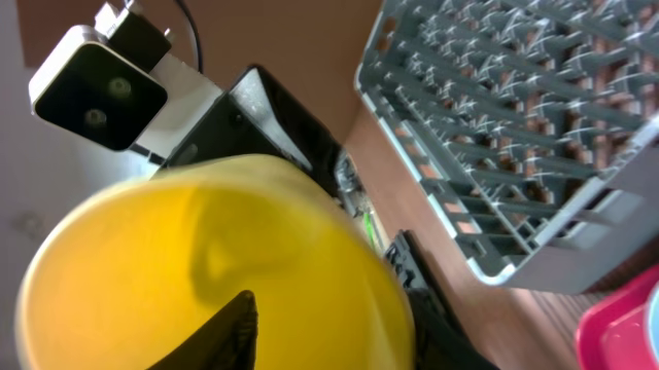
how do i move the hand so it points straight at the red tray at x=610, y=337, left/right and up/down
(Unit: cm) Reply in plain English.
Approximately 24.9cm to the right and 17.3cm down.

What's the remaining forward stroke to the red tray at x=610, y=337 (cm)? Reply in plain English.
14.0cm ahead.

